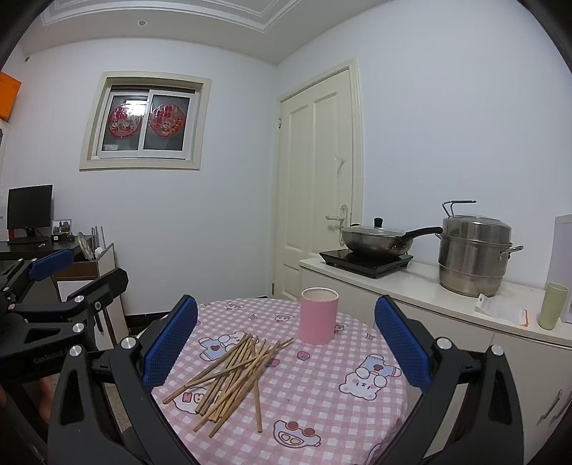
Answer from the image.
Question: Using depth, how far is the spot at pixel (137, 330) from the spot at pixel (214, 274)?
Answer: That's roughly 85.6 cm.

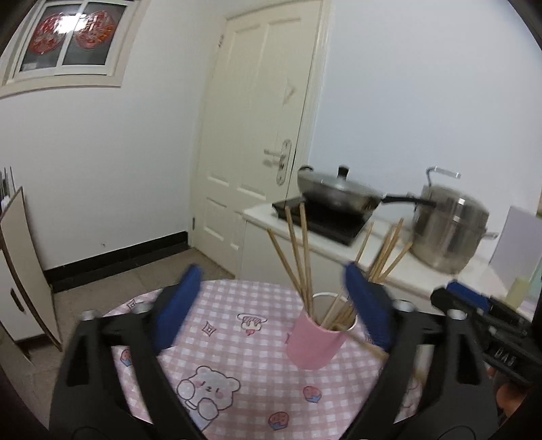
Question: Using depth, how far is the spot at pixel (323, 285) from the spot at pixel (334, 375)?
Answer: That's roughly 30.3 cm.

